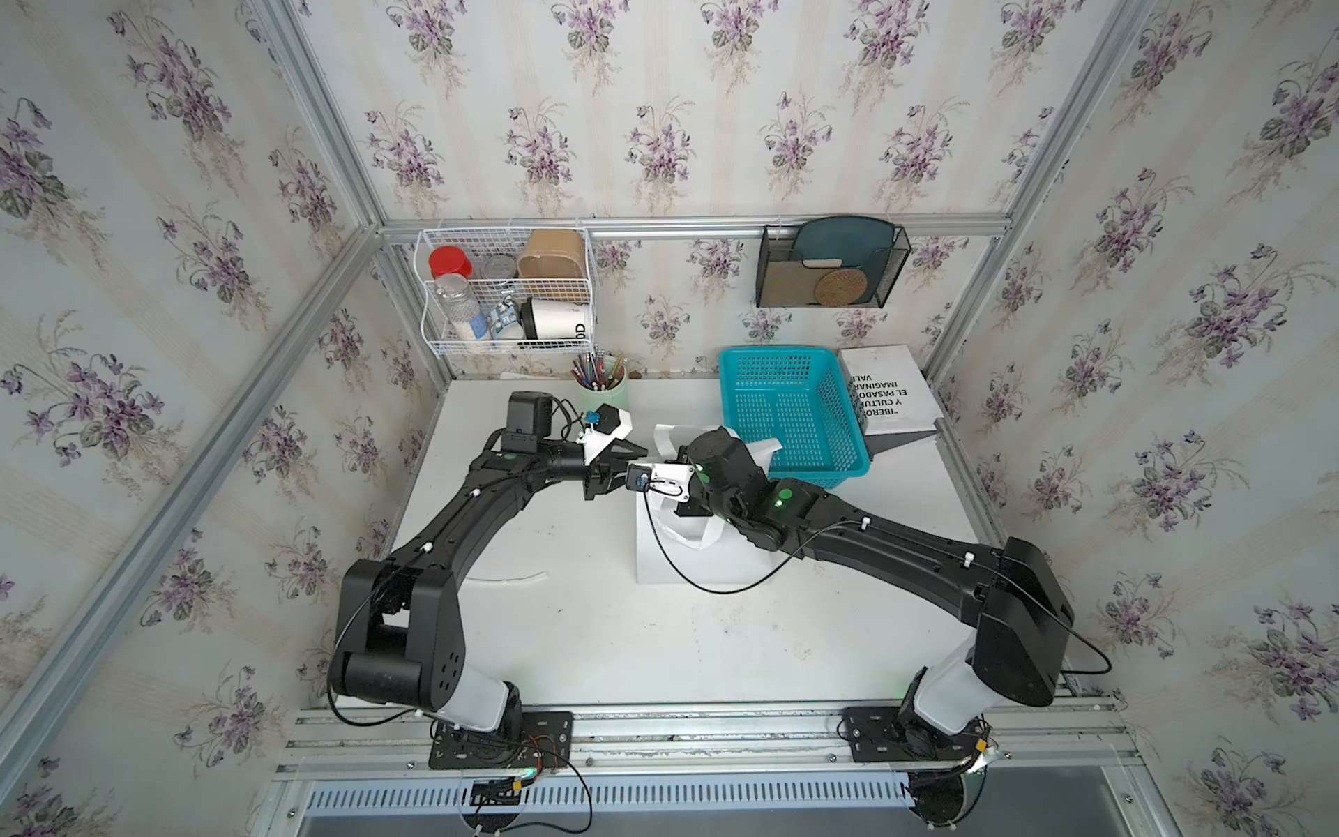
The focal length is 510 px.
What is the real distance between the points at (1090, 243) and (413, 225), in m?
1.171
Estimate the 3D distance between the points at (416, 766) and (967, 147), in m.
1.319
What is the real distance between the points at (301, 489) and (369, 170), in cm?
55.7
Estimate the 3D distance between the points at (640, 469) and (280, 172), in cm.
69.2
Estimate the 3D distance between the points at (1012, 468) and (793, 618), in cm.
55.2
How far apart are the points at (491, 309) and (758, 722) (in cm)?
84.1
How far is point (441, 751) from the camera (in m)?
0.735
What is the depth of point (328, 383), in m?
0.883
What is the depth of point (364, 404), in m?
0.957
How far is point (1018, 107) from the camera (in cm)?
83.8
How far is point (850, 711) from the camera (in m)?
0.764
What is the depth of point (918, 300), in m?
1.124
